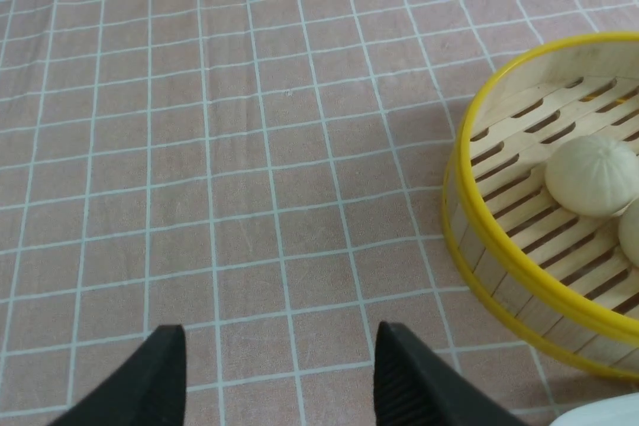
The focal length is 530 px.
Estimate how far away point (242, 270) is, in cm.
37.4
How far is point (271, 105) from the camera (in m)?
0.450
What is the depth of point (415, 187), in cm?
39.4
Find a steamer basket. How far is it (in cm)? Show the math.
Position in the image: (548, 96)
Edges: (540, 47), (540, 349)
Span in pixels = 349 - 47 = 302 px
Real span: about 20.5 cm
Distance from the camera = focal length * real span / span in pixels = 530 * 20.5 / 302 = 36.0 cm
